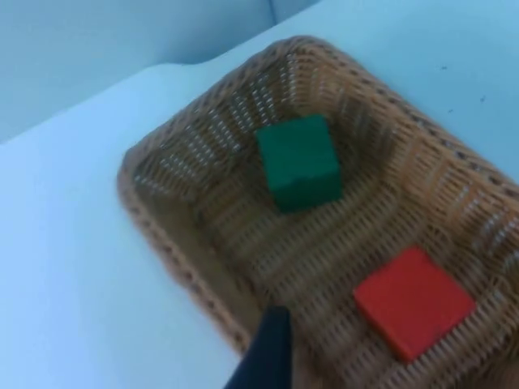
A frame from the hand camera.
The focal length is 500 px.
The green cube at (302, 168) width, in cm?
4.8 cm
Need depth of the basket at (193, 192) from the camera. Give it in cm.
39.7 cm
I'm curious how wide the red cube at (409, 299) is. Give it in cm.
5.1 cm
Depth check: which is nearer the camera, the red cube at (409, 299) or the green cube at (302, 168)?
the red cube
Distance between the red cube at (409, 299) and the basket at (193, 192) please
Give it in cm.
18.9 cm
